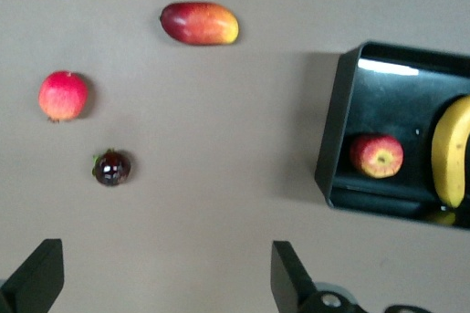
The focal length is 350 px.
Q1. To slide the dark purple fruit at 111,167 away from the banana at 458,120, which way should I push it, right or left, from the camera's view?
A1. Left.

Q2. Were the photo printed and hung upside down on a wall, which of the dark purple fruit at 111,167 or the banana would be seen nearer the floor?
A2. The banana.

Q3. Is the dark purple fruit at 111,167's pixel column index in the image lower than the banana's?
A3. Yes.

